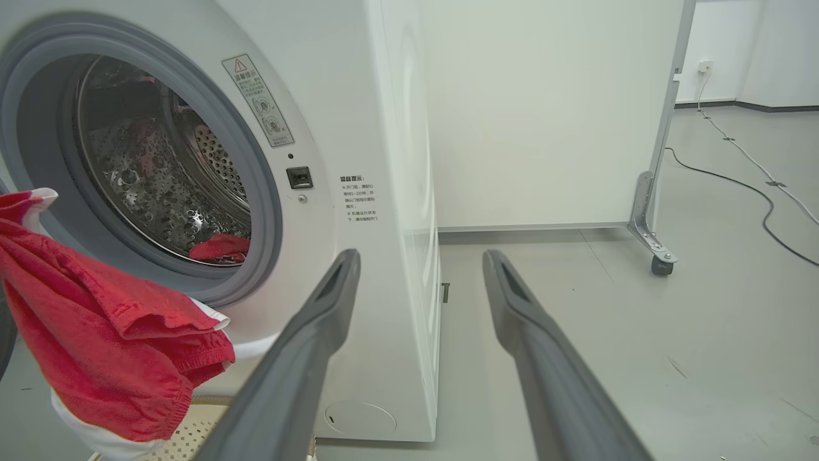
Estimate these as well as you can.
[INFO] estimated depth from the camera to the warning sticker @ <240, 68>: 24.5cm
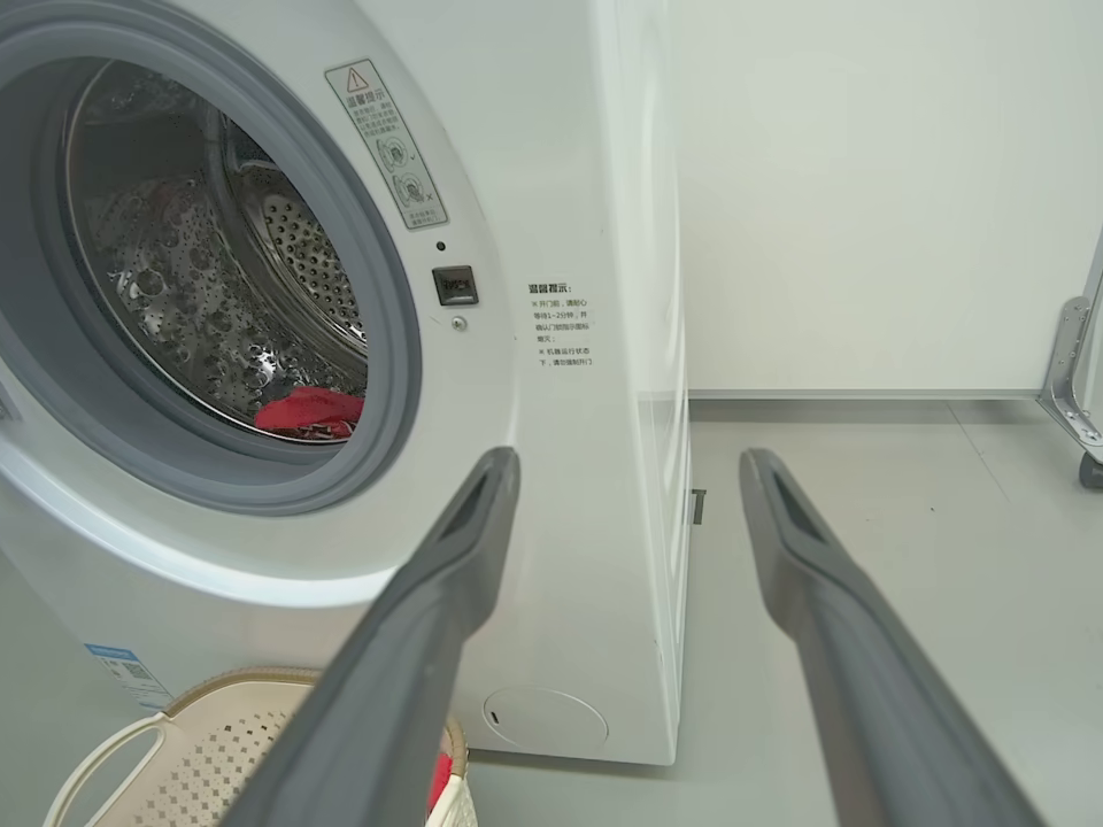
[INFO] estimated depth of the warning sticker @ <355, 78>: 24.5cm
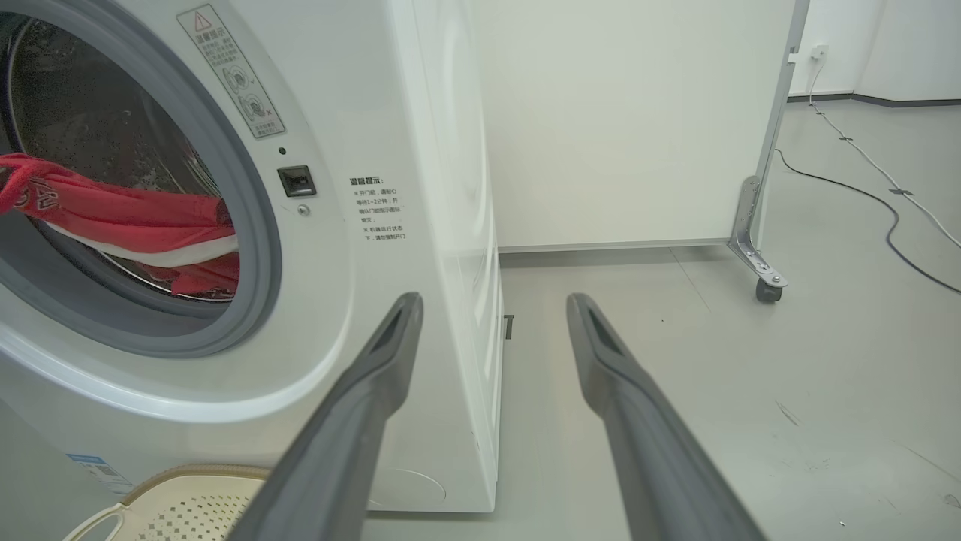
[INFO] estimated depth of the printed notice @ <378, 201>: 23.1cm
